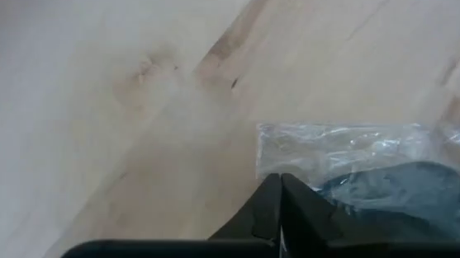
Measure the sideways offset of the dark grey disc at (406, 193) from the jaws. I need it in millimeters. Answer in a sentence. The arm's lateral step to align the jaws with the dark grey disc at (406, 193) is 54 millimeters right.
